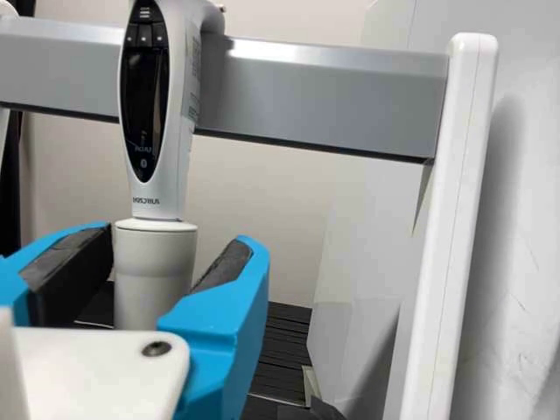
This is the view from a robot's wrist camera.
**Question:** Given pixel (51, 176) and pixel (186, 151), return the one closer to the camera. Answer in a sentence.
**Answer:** Pixel (186, 151) is nearer the lens.

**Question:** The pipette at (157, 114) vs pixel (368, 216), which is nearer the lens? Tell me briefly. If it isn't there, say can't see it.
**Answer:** Going with the pipette at (157, 114).

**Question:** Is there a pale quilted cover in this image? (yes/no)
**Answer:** no

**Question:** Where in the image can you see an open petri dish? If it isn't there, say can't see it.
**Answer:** can't see it

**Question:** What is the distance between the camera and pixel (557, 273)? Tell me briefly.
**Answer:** 156 millimeters from the camera.

